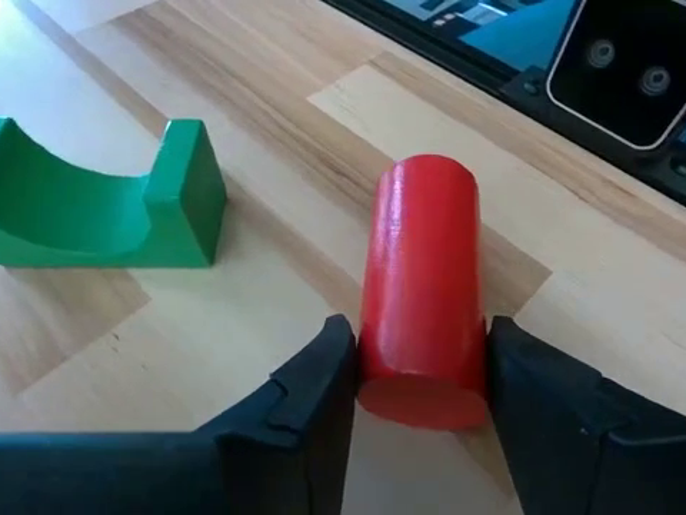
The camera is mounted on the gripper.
1. Guess how far the surface at <277, 417> is from the lens. Measure in cm. Digits only.
6.2
2. Tell me which of the surface at <136, 451> and the surface at <329, 328> sits nearer to the lens.
surface at <136, 451>
3. Does the surface at <192, 158> lie farther from the camera than the surface at <55, 85>? Yes or no?
No.
4. Please report the distance between the lens and the surface at <270, 389>. Measure in cm. Digits only.
7.1
5. Not the pixel distance, the real one: how far is the surface at <55, 85> from the surface at <136, 451> in cm? Digits only.
19.2
